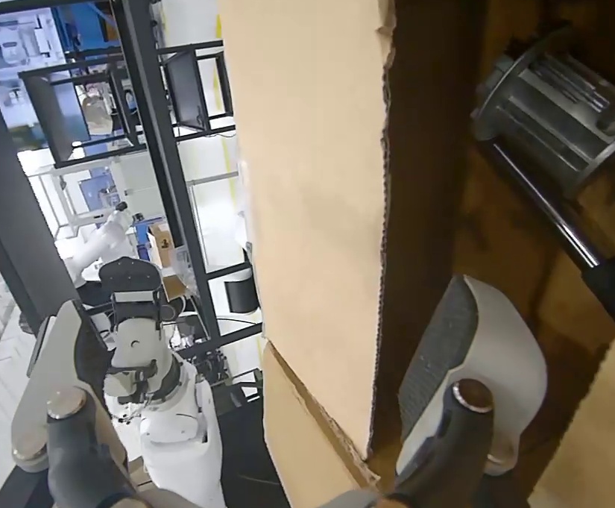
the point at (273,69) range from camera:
5.6 in
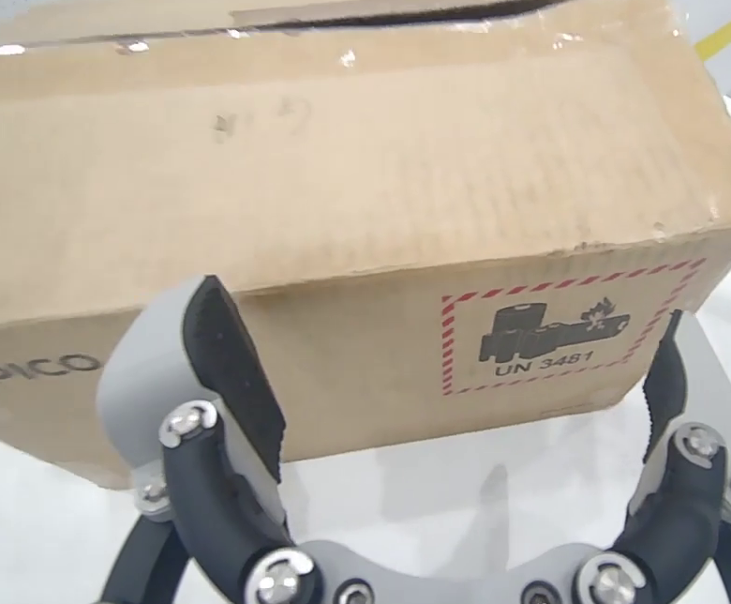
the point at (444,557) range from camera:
9.0 in
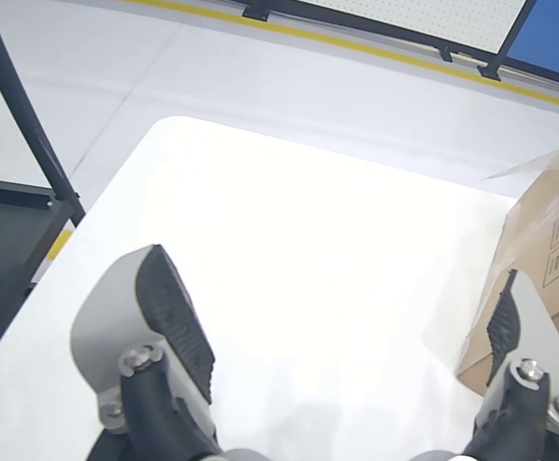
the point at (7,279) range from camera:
19.9 in
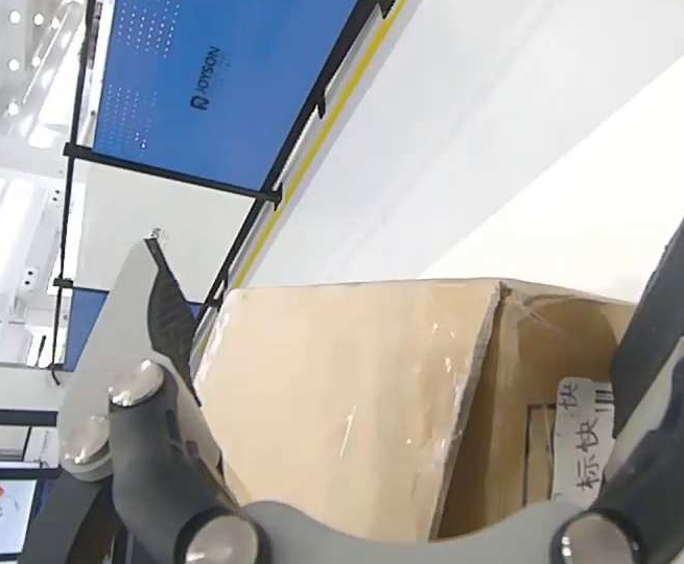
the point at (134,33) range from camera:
86.5 in
